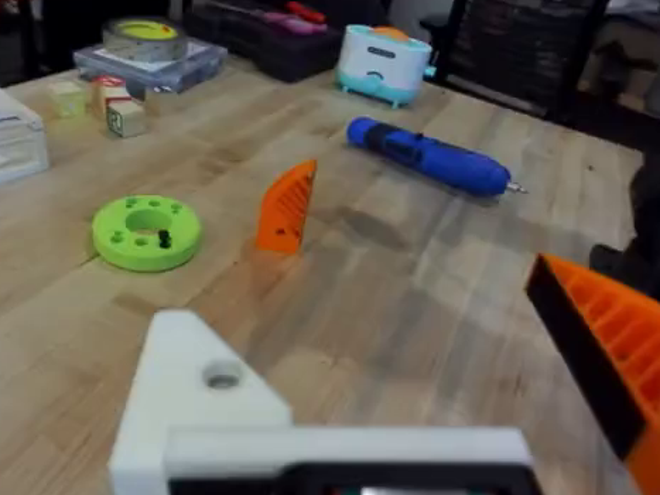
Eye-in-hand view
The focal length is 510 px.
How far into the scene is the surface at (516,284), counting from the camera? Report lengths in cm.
50 cm

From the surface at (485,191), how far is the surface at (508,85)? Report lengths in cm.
132 cm

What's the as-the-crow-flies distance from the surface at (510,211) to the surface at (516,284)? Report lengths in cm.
14 cm

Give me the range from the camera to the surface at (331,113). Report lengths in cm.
75 cm

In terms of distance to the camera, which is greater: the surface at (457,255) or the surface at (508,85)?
the surface at (508,85)

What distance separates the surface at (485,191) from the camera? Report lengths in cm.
61 cm

